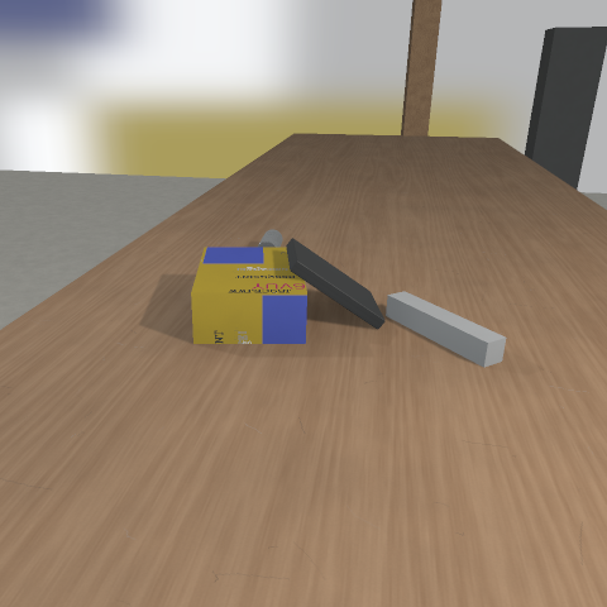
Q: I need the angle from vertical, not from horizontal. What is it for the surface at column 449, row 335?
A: about 0 degrees
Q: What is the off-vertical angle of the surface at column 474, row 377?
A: about 90 degrees
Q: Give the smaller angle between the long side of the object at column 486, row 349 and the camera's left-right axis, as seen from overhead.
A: about 57 degrees
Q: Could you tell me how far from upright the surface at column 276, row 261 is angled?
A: about 90 degrees
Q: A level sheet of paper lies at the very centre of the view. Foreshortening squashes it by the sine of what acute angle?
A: about 22 degrees
